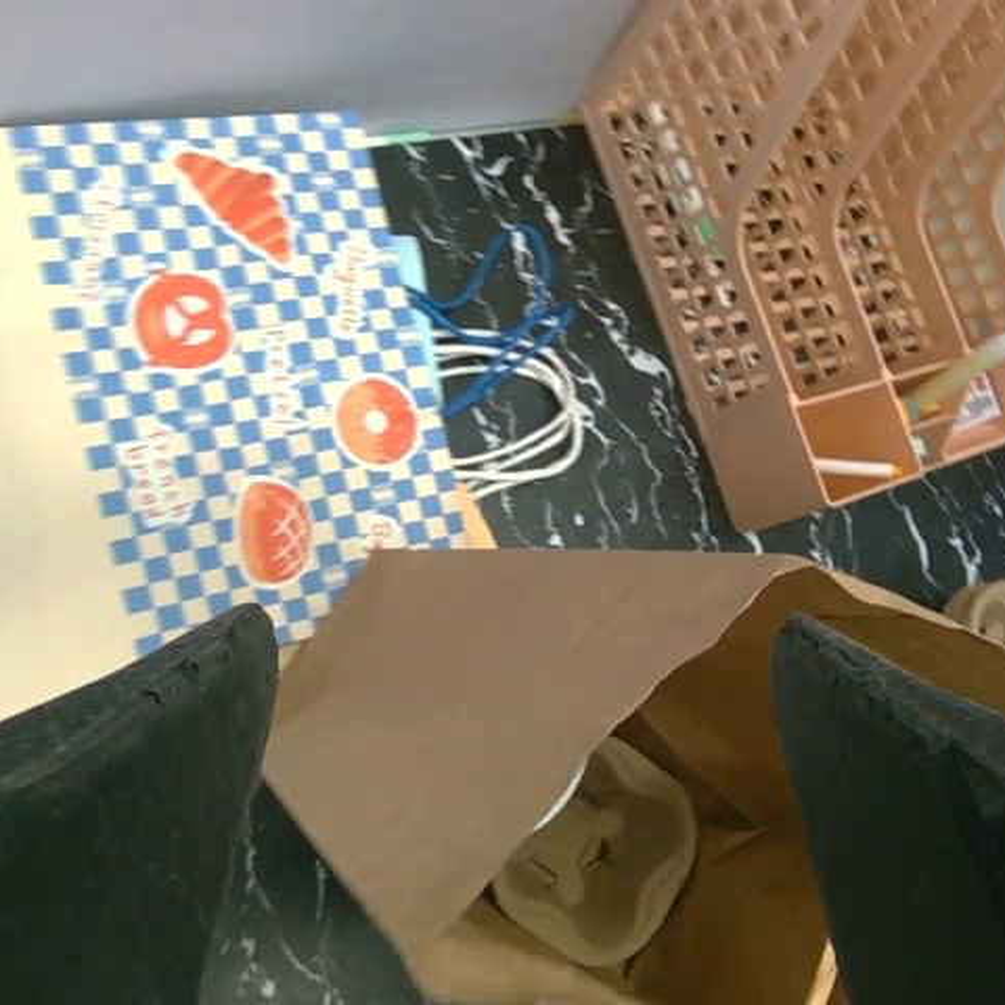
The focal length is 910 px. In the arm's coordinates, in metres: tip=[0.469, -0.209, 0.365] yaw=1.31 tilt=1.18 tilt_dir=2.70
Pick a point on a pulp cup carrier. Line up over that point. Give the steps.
Pulp cup carrier: pixel (616, 849)
Where the gripper would land: (249, 706)
Error right in the image: about 0.200 m
Error up in the image: about -0.071 m
Image right, in the arm's axes = (cos(yaw), sin(yaw)) = (cos(1.31), sin(1.31)) = (0.258, 0.966)
Image up, in the arm's axes = (-sin(yaw), cos(yaw)) = (-0.966, 0.258)
Move = error right * image right + error up * image up = 0.200 * (0.258, 0.966) + (-0.071) * (-0.966, 0.258) = (0.120, 0.175) m
New position = tip + move = (0.469, -0.209) + (0.120, 0.175) = (0.589, -0.034) m
Distance to move = sqrt(0.120^2 + 0.175^2) = 0.212 m
Lined up before moving (within 0.02 m)? 0.212 >= 0.02, so no
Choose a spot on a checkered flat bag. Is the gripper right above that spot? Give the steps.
Checkered flat bag: pixel (231, 356)
Where the gripper would land: (249, 706)
Error right in the image: about -0.025 m
Error up in the image: about 0.174 m
Image right, in the arm's axes = (cos(yaw), sin(yaw)) = (cos(1.31), sin(1.31)) = (0.258, 0.966)
Image up, in the arm's axes = (-sin(yaw), cos(yaw)) = (-0.966, 0.258)
Move = error right * image right + error up * image up = -0.025 * (0.258, 0.966) + 0.174 * (-0.966, 0.258) = (-0.175, 0.021) m
New position = tip + move = (0.469, -0.209) + (-0.175, 0.021) = (0.294, -0.188) m
Distance to move = sqrt((-0.175)^2 + 0.021^2) = 0.176 m
Lined up (within 0.02 m)? 0.176 >= 0.02, so no
